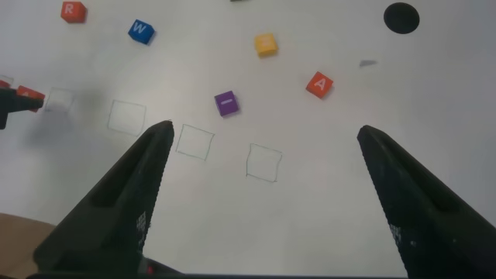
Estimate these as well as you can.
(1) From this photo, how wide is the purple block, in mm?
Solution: 30 mm.
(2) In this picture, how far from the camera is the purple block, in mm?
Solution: 385 mm.
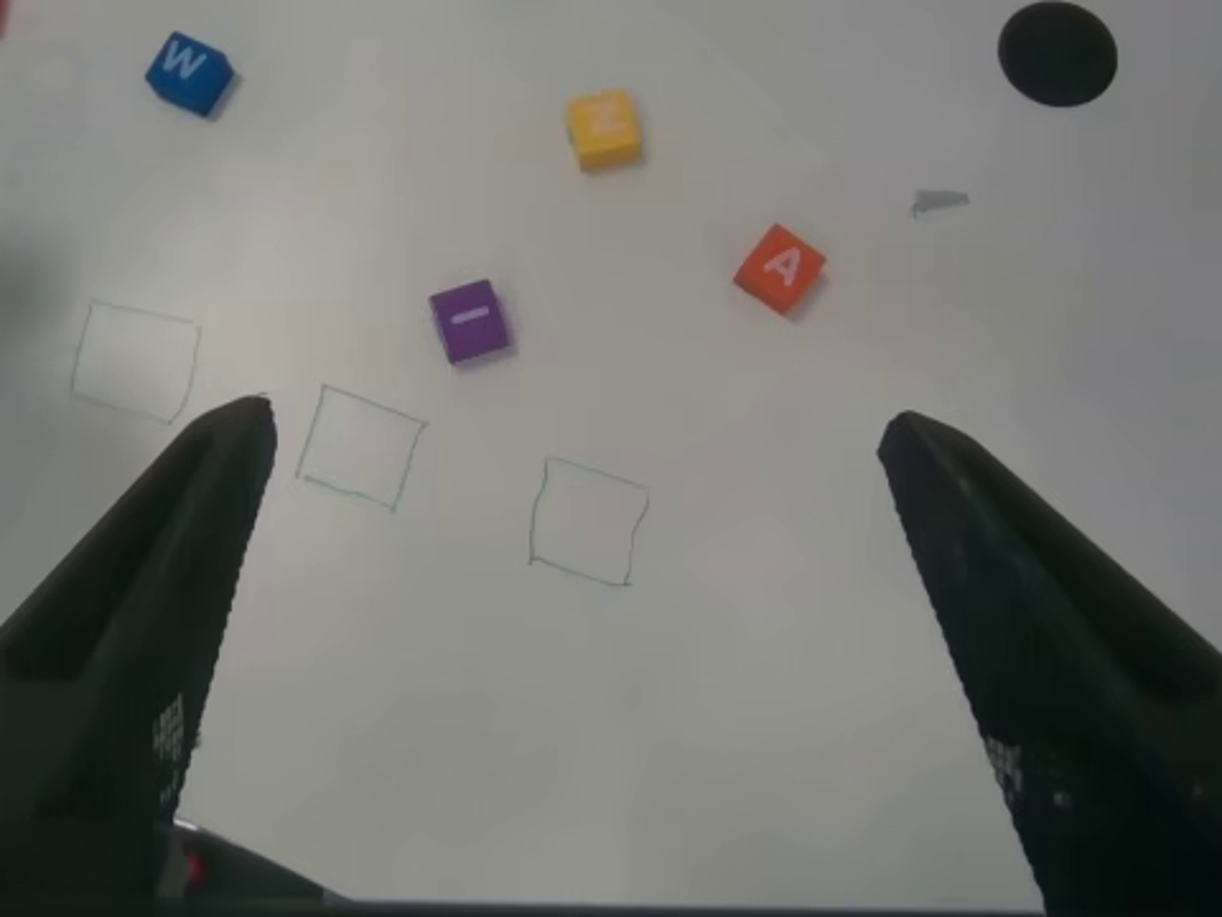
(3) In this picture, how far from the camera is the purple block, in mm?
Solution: 380 mm.
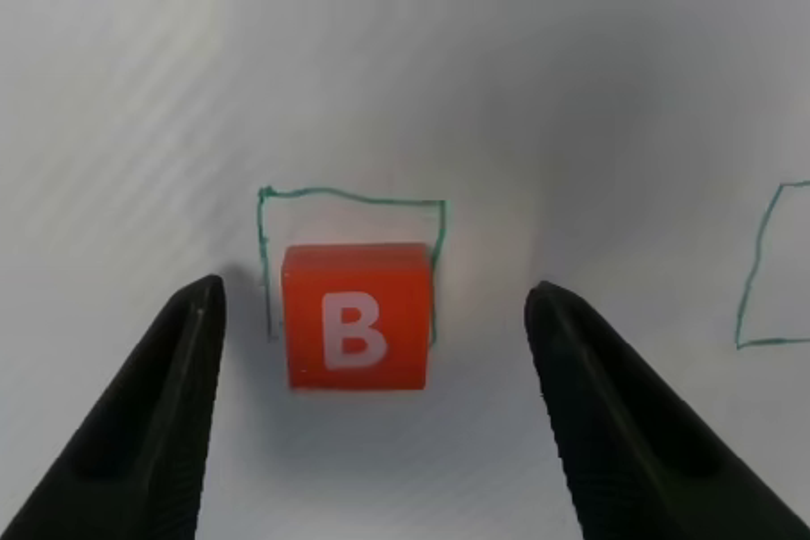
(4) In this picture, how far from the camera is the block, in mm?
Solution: 117 mm.
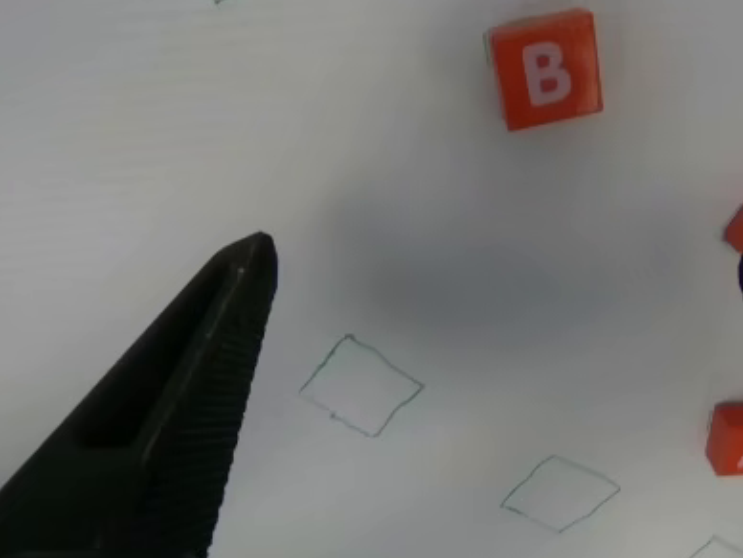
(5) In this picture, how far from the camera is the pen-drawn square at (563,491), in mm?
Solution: 290 mm.
